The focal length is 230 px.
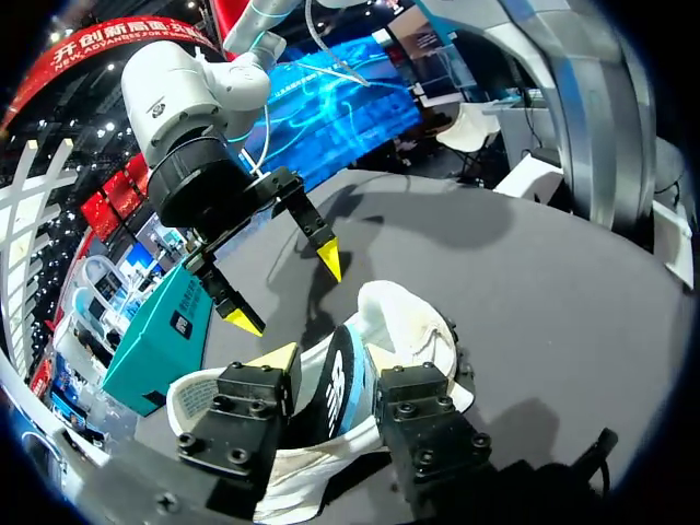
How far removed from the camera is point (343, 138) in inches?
83.22

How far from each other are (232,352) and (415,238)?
1.174ft

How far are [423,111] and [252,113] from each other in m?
4.055

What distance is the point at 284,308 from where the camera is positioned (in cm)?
37.2

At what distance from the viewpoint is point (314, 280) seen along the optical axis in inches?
15.29

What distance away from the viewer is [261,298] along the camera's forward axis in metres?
0.443

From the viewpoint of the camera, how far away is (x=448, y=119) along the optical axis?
9.539 feet

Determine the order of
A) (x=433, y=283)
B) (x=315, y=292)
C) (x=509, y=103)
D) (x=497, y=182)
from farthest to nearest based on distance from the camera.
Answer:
(x=497, y=182) → (x=509, y=103) → (x=315, y=292) → (x=433, y=283)

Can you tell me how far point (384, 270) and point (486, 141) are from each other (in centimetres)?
161.5

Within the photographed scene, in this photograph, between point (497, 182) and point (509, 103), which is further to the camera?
point (497, 182)

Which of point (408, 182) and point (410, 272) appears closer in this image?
point (410, 272)

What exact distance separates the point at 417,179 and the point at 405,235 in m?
0.201

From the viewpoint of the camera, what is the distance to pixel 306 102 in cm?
180.8

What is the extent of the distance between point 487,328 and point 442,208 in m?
0.231

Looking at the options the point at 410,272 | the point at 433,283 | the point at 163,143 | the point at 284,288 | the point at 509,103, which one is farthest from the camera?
the point at 509,103

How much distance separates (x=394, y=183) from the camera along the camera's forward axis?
52.4 centimetres

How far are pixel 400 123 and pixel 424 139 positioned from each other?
1024 millimetres

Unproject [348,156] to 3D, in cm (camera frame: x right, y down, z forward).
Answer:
(6.4, -108.4, 222.9)

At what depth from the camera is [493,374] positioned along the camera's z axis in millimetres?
142

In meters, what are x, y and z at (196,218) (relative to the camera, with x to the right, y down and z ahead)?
(-0.109, -0.033, 0.146)

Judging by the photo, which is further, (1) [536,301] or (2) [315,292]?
(2) [315,292]

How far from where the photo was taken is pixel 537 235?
202 millimetres

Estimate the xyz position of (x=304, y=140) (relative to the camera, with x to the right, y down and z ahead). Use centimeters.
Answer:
(-36.2, -116.6, 199.6)
